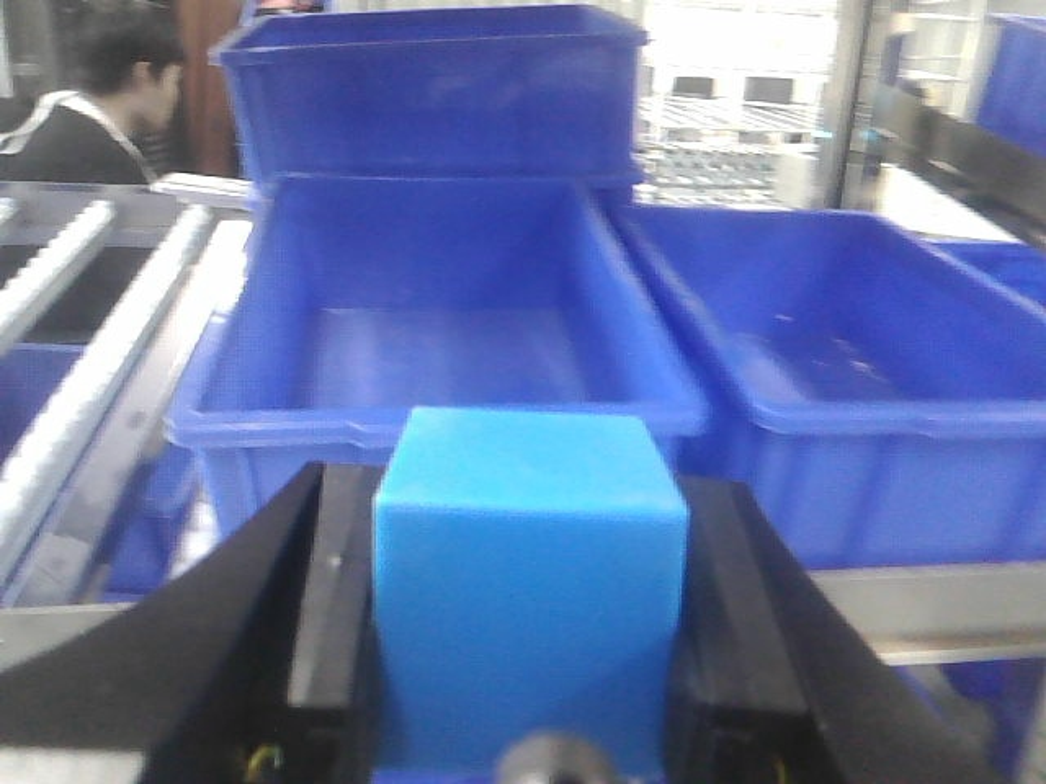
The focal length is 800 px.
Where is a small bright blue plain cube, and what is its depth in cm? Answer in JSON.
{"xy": [531, 530], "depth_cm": 9.0}
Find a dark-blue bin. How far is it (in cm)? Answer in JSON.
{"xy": [397, 294], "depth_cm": 96.0}
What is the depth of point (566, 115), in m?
0.936
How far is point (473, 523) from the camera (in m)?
0.090
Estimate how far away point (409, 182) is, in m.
0.895
